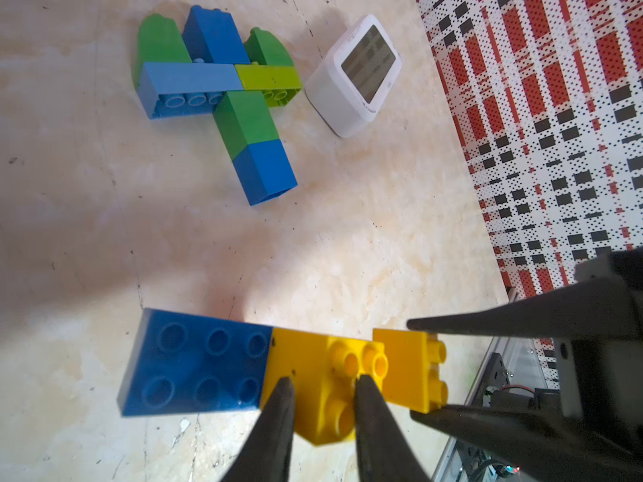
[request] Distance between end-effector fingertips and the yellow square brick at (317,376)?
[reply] Looks like 0.3 inches.
